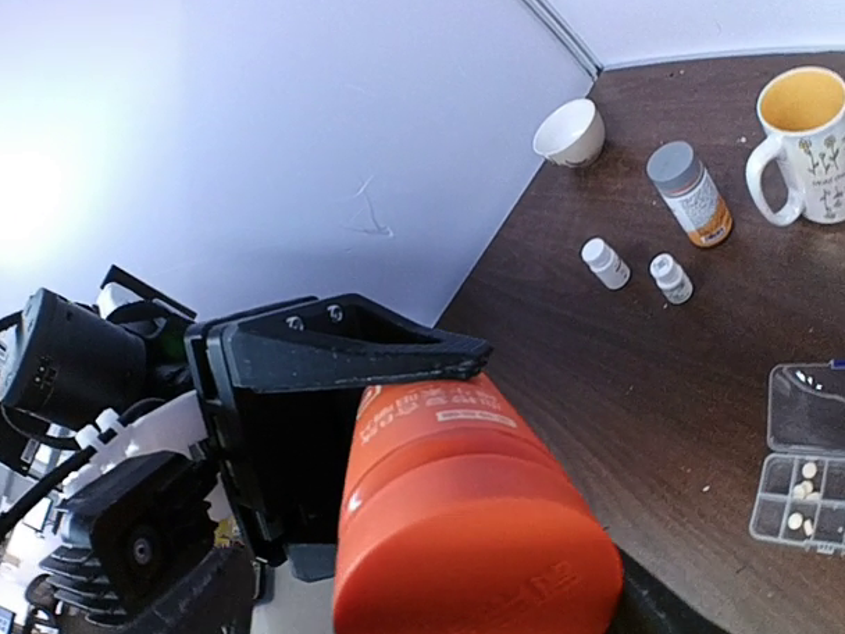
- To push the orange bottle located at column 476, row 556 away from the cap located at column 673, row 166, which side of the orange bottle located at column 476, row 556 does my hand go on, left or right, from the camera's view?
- Right.
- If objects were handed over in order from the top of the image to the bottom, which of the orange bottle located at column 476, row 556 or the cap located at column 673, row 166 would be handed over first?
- The cap.
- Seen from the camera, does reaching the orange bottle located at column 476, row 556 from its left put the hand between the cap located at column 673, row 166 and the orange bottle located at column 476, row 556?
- No.
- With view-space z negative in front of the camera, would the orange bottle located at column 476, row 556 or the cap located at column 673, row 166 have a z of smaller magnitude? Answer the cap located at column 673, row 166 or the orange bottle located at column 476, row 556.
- The orange bottle.
